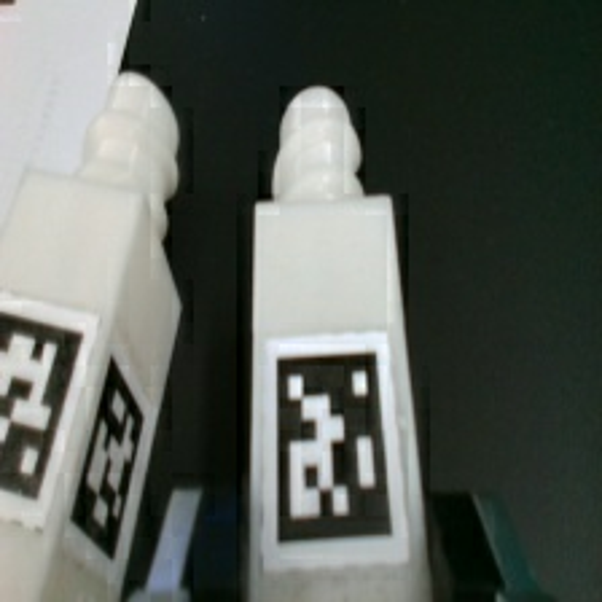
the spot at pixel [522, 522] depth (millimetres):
101
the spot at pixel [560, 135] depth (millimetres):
137
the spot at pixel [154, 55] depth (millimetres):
154
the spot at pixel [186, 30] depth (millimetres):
157
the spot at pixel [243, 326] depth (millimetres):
119
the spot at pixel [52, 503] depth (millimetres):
74
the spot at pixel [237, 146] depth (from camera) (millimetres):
140
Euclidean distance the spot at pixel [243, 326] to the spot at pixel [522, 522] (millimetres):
76
